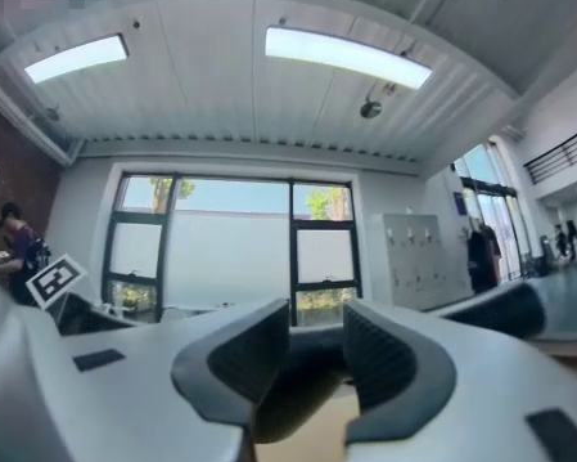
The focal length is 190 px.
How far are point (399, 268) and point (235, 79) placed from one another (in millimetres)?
2458

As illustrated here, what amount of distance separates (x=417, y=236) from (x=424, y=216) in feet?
1.032

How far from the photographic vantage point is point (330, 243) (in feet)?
8.601

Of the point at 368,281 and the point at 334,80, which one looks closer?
the point at 334,80

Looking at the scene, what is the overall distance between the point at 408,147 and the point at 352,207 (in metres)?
1.215

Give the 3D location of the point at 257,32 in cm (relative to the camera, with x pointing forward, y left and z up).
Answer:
(98.2, 28.0, 141.5)

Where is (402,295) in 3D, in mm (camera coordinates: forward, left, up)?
(1785, -1165, -705)

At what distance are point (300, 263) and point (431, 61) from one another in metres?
2.622

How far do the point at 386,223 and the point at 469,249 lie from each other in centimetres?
137.4

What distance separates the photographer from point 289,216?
261.5cm

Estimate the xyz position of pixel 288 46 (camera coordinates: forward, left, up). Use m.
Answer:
(0.851, 0.035, 1.085)

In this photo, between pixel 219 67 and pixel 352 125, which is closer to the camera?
pixel 219 67

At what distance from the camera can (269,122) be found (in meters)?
1.987

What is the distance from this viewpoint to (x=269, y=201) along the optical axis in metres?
2.645

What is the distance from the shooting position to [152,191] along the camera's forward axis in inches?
98.07

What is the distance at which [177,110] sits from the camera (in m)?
1.734

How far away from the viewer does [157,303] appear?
219.6 cm

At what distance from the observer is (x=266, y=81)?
1434 mm

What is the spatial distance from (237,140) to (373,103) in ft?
5.706

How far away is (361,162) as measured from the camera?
248.2cm

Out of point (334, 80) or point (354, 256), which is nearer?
point (334, 80)
